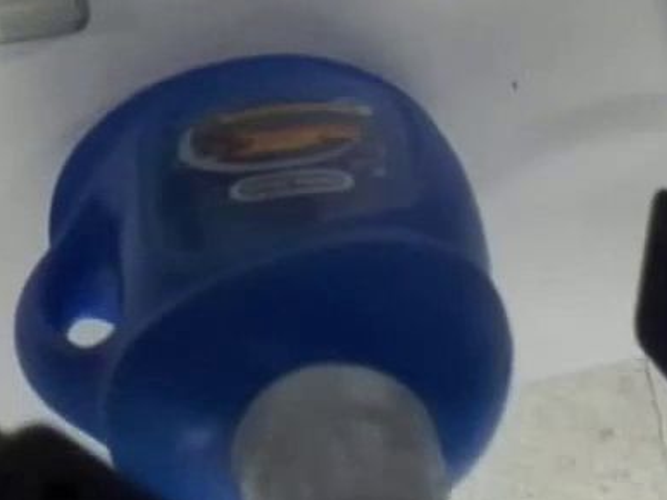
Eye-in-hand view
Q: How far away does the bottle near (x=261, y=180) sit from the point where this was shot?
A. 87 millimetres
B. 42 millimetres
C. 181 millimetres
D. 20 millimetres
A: C.
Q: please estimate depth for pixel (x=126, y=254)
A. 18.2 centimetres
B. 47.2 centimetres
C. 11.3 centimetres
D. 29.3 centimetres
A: A.
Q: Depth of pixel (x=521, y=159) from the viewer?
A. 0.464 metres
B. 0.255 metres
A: B.
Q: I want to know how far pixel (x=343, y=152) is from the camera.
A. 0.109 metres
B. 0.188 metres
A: B.
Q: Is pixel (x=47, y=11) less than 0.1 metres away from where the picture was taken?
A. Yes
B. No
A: B.
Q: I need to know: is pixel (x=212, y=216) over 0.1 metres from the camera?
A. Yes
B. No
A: A.
